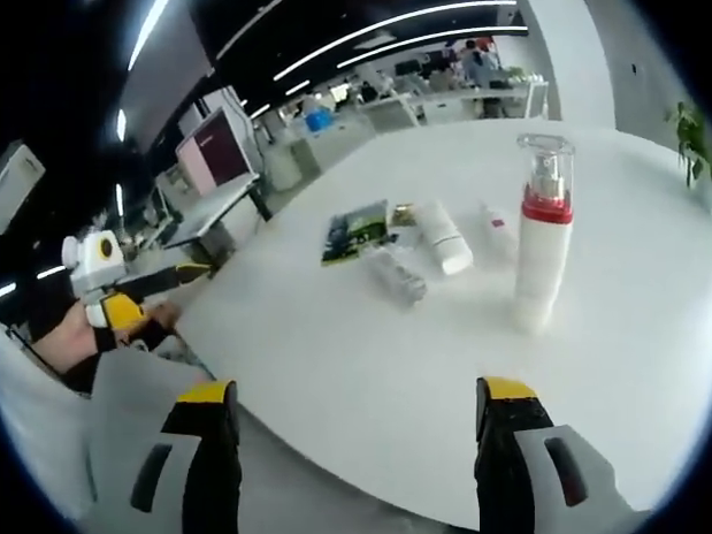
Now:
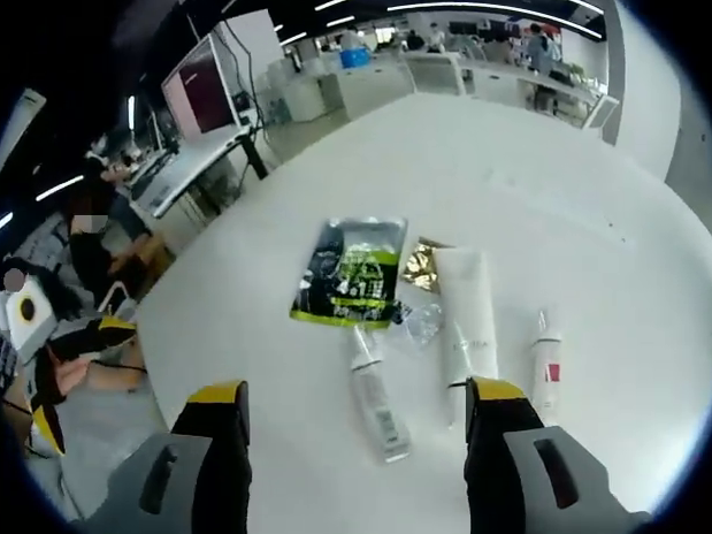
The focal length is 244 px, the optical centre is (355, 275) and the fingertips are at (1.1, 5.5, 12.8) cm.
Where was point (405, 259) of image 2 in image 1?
[389, 216]
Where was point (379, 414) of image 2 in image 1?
[396, 269]
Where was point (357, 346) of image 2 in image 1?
[371, 254]
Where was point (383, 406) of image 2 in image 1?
[397, 263]
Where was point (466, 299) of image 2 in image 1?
[432, 220]
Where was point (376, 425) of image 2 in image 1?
[395, 277]
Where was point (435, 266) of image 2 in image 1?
[409, 214]
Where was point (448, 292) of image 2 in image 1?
[420, 222]
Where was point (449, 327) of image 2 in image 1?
[425, 232]
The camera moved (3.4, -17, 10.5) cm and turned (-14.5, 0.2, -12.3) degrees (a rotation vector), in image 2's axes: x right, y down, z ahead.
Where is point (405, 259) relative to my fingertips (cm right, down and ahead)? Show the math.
In image 1: (389, 216)
Lens distortion: small
Corrected for the turn = (389, 216) rotated by (14.5, -0.2, 12.3) degrees = (411, 155)
Shift in y = 155 - 259 = -104 px
Pixels from centre = 155 - 275 = -120 px
Depth = (focal length × move down - pixels from centre × move ahead) / shift = (244 × (-17) - (-120) × 10.5) / (-104) = (-4148 - (-1260)) / (-104) = -2888 / (-104) = 27.8 cm
Right of the camera = (x - centre x) × depth / focal length = (405 - 355) × 27.8 / 244 = 5.7 cm
Down from the camera = (y - centre y) × depth / focal length = (259 - 275) × 27.8 / 244 = -1.8 cm
From the fingertips = (right, down, depth) - fingertips = (5.7, -1.8, 27.8) - (1.1, 5.5, 12.8) = (4.6, -7.3, 15.0) cm
Would closing now pinch that exact spot? no
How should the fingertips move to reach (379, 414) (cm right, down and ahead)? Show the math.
In image 1: (396, 269)
Lens distortion: too large to triangulate
Estimated depth ≈ 16.4 cm
Right of the camera ≈ 1.8 cm
Down from the camera ≈ 10.6 cm
From the fingertips = (right, down, depth) - fingertips = (1.8, 10.6, 16.4) - (1.1, 5.5, 12.8) = (0.7, 5.1, 3.6) cm
Would closing now pinch that exact spot? no
